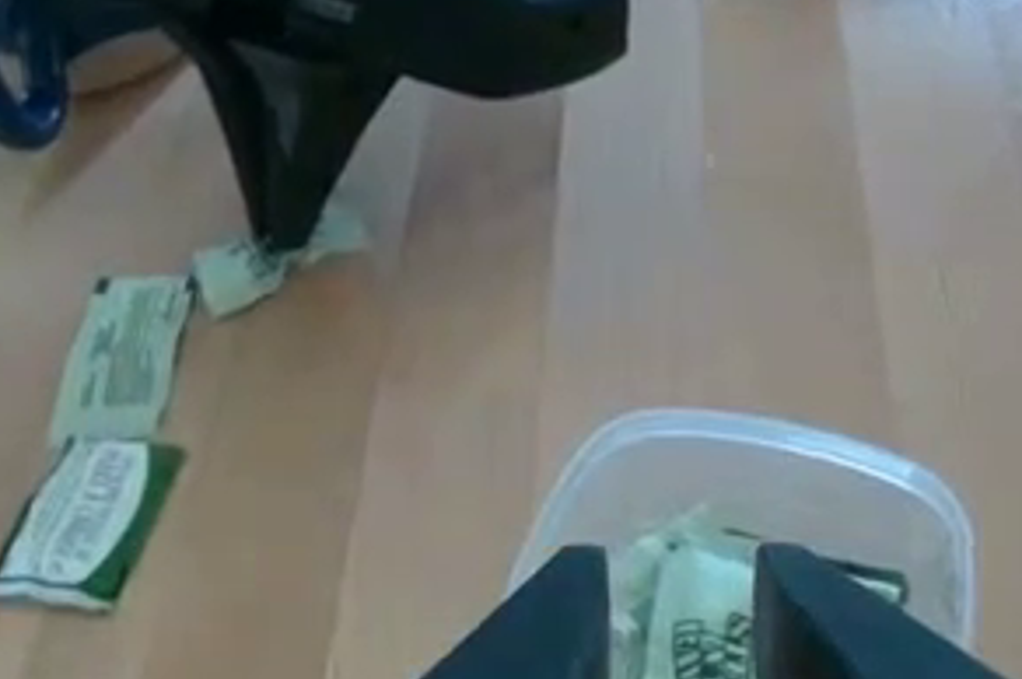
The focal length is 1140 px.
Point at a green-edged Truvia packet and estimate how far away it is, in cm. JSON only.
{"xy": [89, 516], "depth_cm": 31.1}
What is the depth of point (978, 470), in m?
0.28
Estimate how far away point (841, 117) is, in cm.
36.6
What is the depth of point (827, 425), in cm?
29.8
